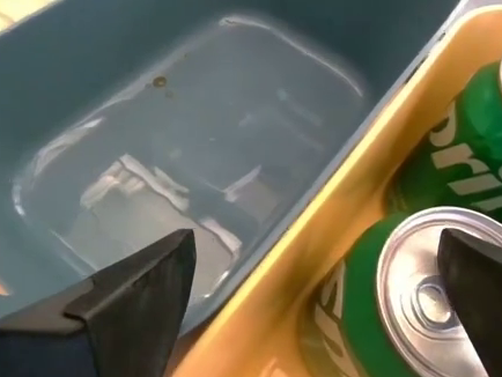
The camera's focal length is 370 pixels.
<question>Is 9 inches more than the distance from the fingertips to the empty blue bin seen at [206, 153]?</question>
<answer>Yes</answer>
<question>left or right of the gripper, the green can seen at [433, 286]? Tell me briefly.</question>
<answer>Hmm, right.</answer>
